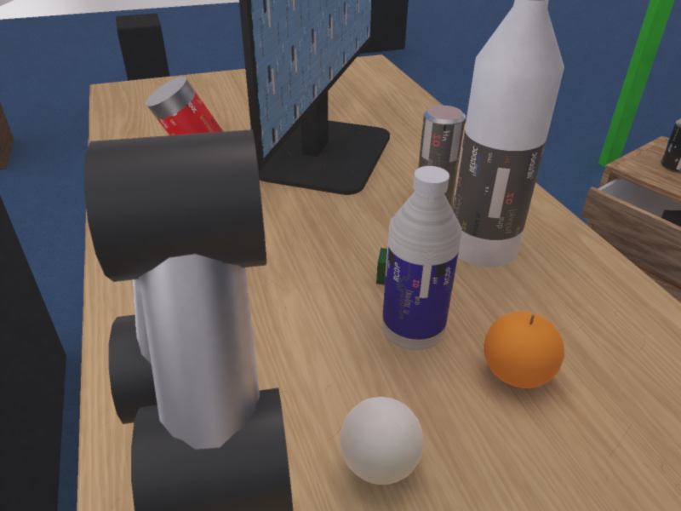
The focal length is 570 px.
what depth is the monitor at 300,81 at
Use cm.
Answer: ~72.2 cm.
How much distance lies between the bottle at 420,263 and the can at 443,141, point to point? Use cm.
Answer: ~26.3 cm.
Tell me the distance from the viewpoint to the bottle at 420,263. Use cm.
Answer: ~51.1 cm.
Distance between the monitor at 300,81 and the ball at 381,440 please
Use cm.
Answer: ~47.4 cm.
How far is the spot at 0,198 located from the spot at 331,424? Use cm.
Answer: ~105.6 cm.
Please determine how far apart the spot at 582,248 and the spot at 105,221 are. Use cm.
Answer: ~62.7 cm.
